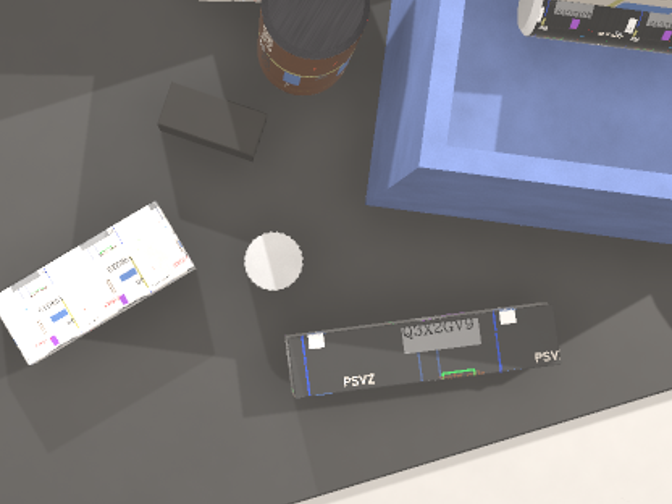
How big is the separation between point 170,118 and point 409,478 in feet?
3.38

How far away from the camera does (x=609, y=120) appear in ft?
2.50

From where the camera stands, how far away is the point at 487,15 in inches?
29.85

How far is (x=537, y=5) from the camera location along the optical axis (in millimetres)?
712

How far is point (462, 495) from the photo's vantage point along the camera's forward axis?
161.5 centimetres

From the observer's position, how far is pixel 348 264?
744 millimetres

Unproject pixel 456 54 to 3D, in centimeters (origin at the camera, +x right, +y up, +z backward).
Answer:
(6.0, 10.0, -53.3)

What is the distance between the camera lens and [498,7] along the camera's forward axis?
2.491 feet

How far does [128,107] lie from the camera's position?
2.409 ft

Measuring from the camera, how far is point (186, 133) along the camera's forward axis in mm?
707

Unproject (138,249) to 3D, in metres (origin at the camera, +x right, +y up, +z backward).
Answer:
(-0.137, 0.002, -0.703)

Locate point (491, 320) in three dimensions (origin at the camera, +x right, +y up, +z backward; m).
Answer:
(0.105, -0.047, -0.713)

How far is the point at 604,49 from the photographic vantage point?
765 mm
